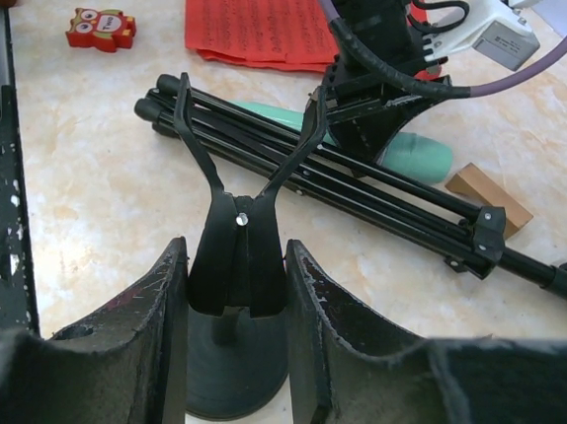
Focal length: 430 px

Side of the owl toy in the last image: left.
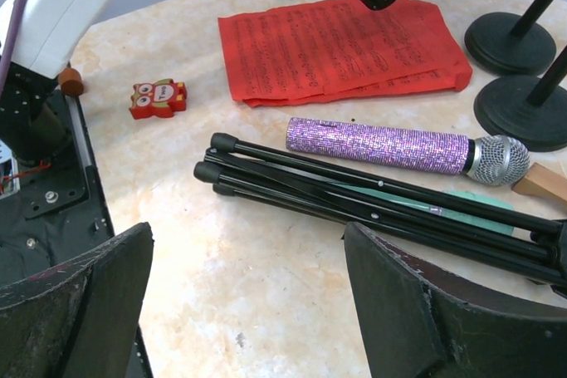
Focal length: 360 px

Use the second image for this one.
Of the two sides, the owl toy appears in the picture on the left.
